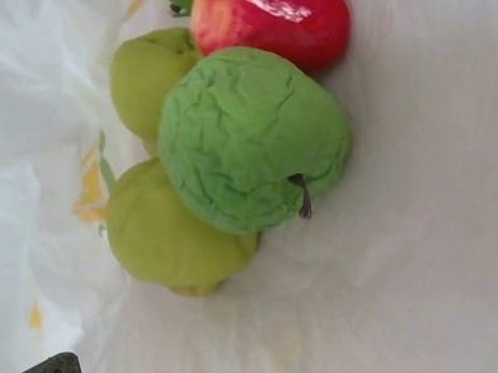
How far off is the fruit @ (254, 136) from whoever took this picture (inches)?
roughly 6.7 inches

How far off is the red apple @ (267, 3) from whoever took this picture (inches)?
roughly 7.4 inches

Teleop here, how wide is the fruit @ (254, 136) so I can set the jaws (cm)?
roughly 6.8 centimeters

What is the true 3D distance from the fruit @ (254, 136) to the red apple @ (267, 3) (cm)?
roughly 5.6 centimeters

